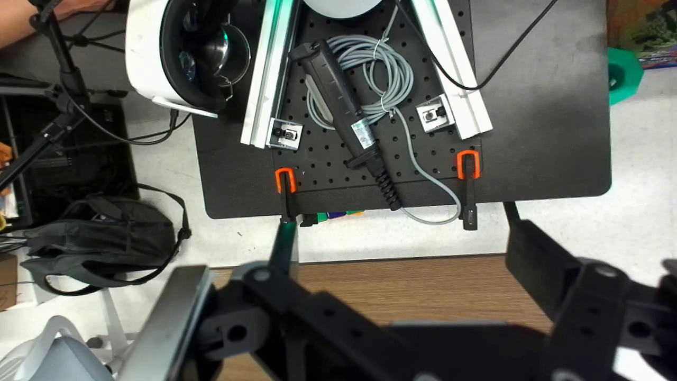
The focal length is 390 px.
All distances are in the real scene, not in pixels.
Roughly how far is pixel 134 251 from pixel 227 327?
1415mm

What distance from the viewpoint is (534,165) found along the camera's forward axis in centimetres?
53.2

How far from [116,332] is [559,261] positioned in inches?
55.66

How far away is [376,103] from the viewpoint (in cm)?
55.8

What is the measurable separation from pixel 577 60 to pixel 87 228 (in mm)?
1365

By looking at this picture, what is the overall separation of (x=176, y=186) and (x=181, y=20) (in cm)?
114.6

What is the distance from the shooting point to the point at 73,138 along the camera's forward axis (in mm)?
1331

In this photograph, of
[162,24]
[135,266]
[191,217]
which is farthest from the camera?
[191,217]

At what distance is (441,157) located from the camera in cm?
55.5

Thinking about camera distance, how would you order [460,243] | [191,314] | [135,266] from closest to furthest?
[191,314] < [460,243] < [135,266]

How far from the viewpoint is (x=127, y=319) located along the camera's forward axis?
1.56 metres

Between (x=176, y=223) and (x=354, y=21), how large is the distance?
126.6 centimetres

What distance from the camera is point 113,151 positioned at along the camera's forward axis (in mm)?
1479

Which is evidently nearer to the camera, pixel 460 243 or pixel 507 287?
pixel 507 287

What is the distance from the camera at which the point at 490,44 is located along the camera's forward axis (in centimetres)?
52.4

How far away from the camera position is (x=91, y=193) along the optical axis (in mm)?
1299

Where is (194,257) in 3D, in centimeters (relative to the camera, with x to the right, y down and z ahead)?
(-58.2, 27.0, 156.7)

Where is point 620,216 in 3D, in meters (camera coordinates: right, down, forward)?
(0.777, 0.069, 1.072)

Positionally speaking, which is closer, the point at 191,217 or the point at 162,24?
the point at 162,24

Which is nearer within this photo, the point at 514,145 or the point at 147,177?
the point at 514,145

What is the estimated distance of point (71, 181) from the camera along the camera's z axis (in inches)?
50.70

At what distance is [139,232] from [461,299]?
1.19m

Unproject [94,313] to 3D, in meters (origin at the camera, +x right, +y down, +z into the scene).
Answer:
(-0.816, 0.409, 1.301)
